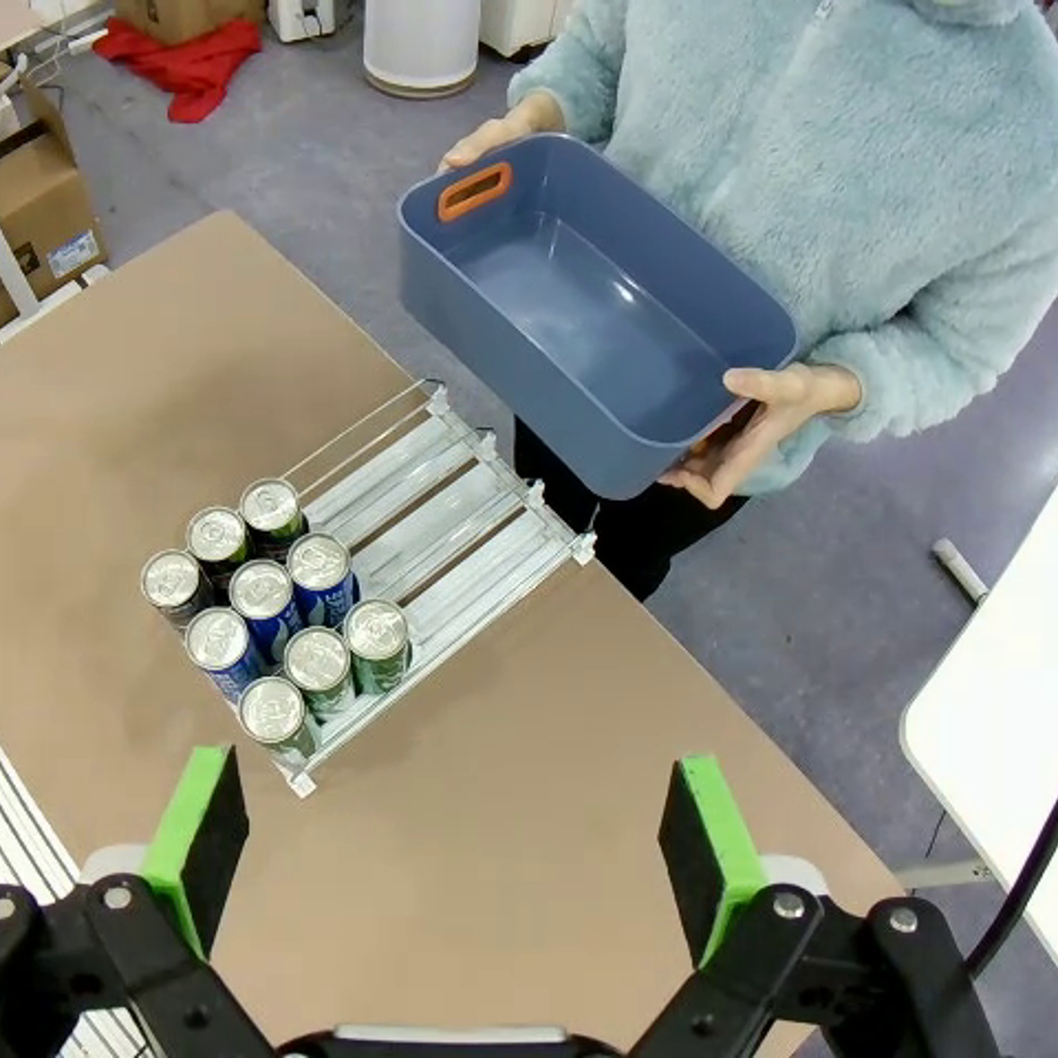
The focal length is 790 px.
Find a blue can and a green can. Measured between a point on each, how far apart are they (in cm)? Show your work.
Blue can: pixel (318, 563), depth ≈ 63.9 cm
Green can: pixel (378, 627), depth ≈ 62.1 cm
Difference across the image ≈ 7.1 cm
Depth difference = 63.9 - 62.1 = 1.8 cm
Straight-line distance = √(difference across the image² + depth difference²) = √(7.1² + 1.8²) = 7.3 cm
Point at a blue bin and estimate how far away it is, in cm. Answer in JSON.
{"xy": [602, 318], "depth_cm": 66.6}
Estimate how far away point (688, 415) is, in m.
0.61
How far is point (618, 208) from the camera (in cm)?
63.6
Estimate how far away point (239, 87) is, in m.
2.40
